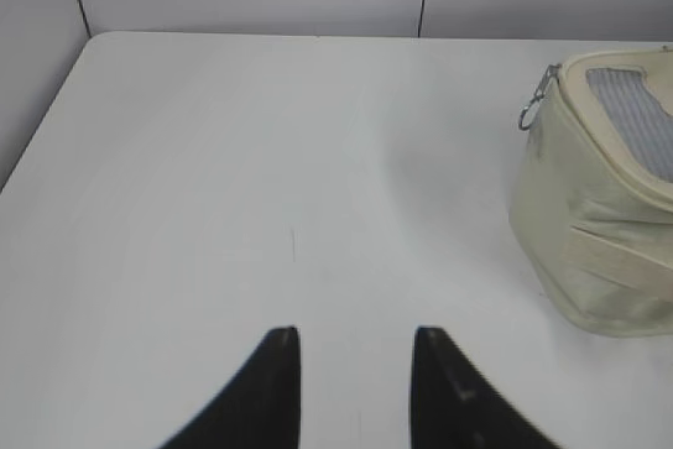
Prompt: From the tips of the fingers, how far forward along the approach axis is the bag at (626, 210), in inches? Roughly is fine.
Response: Around 7in.

Prompt: Is the bag located at the right of the gripper, in this picture? Yes or no?
Response: Yes.

